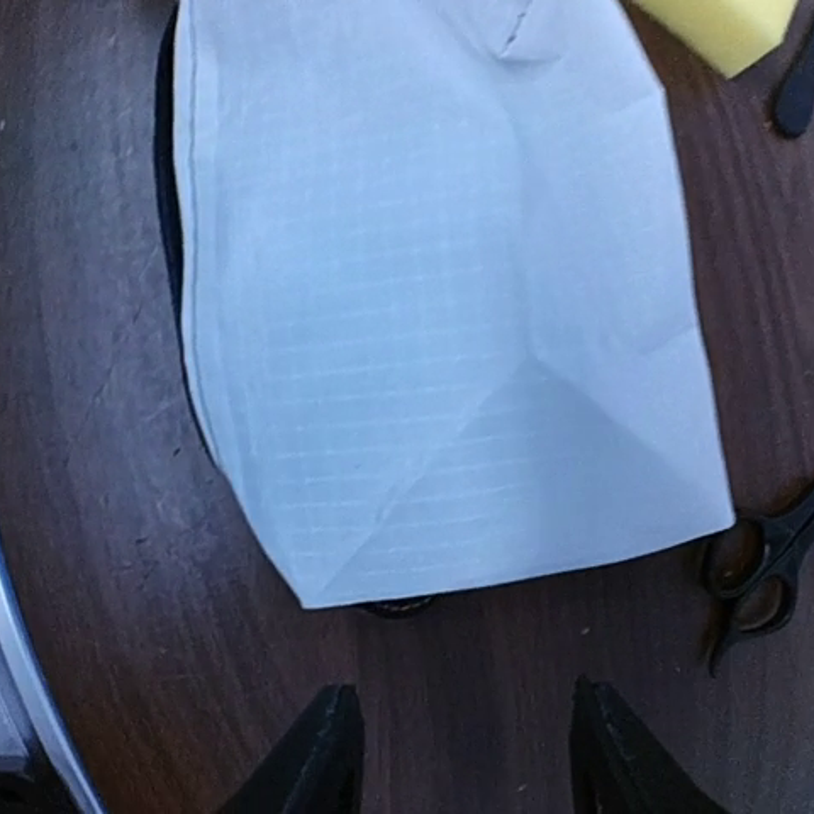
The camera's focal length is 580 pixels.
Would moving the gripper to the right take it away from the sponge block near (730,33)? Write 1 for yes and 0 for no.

0

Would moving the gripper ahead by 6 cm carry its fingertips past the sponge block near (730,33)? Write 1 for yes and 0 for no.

0

